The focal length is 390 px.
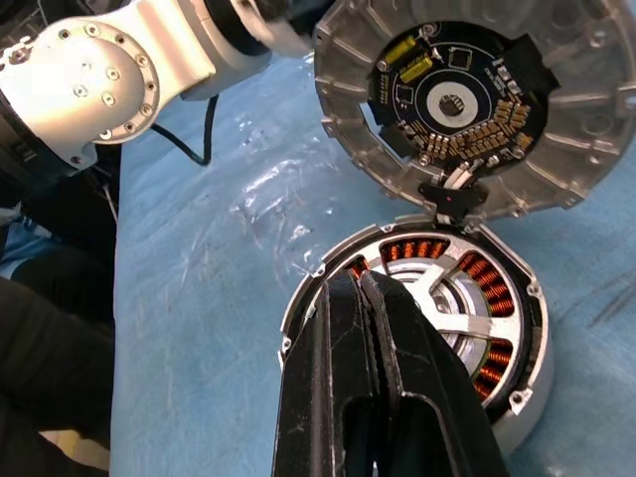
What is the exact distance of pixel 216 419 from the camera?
7.50 inches

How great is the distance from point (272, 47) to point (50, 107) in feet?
0.33

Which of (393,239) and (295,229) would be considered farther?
(295,229)

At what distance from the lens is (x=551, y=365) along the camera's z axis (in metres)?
0.12

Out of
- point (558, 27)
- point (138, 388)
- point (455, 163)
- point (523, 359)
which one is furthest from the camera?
point (138, 388)

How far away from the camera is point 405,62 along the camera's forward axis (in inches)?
4.74

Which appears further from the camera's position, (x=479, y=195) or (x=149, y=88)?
(x=149, y=88)

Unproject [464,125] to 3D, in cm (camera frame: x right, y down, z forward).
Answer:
(4.9, -3.7, 12.6)

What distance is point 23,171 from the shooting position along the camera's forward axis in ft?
0.58

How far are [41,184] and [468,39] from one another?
193 millimetres

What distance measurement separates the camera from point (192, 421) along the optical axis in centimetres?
19.7

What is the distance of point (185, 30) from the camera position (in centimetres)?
17.9

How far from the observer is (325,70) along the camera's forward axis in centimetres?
12.8

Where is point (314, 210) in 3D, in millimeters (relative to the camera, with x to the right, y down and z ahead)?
(0, -19, 252)

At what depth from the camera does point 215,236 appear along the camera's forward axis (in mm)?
290

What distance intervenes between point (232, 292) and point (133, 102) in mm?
119

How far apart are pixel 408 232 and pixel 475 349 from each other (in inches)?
2.09

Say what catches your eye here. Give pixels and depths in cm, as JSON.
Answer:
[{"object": "spoked rotor", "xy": [451, 314], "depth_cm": 13.5}, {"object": "dark circuit board", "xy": [451, 105], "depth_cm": 12.4}]
